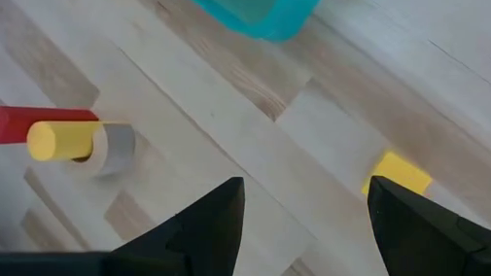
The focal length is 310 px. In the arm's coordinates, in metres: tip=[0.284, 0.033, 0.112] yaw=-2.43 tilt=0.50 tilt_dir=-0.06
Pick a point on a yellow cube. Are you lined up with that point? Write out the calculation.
Yellow cube: at (394, 168)
Where the gripper would land: (357, 160)
Offset right in the image ≈ 0.024 m
Offset up in the image ≈ -0.004 m
Image right, in the arm's axes = (cos(yaw), sin(yaw)) = (cos(-2.43), sin(-2.43)) = (-0.757, -0.653)
Image up, in the arm's axes = (-sin(yaw), cos(yaw)) = (0.653, -0.757)
Move = offset right × image right + offset up × image up = 0.024 × (-0.757, -0.653) + (-0.004) × (0.653, -0.757) = (-0.021, -0.013) m
Goal = tip + move = (0.284, 0.033) + (-0.021, -0.013) = (0.263, 0.020) m
Length of the move = √((-0.021)² + (-0.013)²) = 0.025 m
Lined up (within 0.02 m)? 0.025 ≥ 0.02, so no
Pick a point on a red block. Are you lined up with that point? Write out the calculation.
Red block: at (14, 120)
Where the gripper would land: (357, 160)
Offset right in the image ≈ -0.228 m
Offset up in the image ≈ 0.029 m
Image right, in the arm's axes = (cos(yaw), sin(yaw)) = (cos(-2.43), sin(-2.43)) = (-0.757, -0.653)
Image up, in the arm's axes = (-sin(yaw), cos(yaw)) = (0.653, -0.757)
Move = offset right × image right + offset up × image up = -0.228 × (-0.757, -0.653) + 0.029 × (0.653, -0.757) = (0.192, 0.127) m
Goal = tip + move = (0.284, 0.033) + (0.192, 0.127) = (0.476, 0.160) m
Length of the move = √(0.192² + 0.127²) = 0.230 m
Lined up (within 0.02 m)? 0.230 ≥ 0.02, so no
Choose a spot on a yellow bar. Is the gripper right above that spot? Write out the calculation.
Yellow bar: at (58, 139)
Where the gripper would land: (357, 160)
Offset right in the image ≈ -0.204 m
Offset up in the image ≈ 0.015 m
Image right, in the arm's axes = (cos(yaw), sin(yaw)) = (cos(-2.43), sin(-2.43)) = (-0.757, -0.653)
Image up, in the arm's axes = (-sin(yaw), cos(yaw)) = (0.653, -0.757)
Move = offset right × image right + offset up × image up = -0.204 × (-0.757, -0.653) + 0.015 × (0.653, -0.757) = (0.164, 0.122) m
Goal = tip + move = (0.284, 0.033) + (0.164, 0.122) = (0.448, 0.155) m
Length of the move = √(0.164² + 0.122²) = 0.204 m
Lined up (within 0.02 m)? 0.204 ≥ 0.02, so no
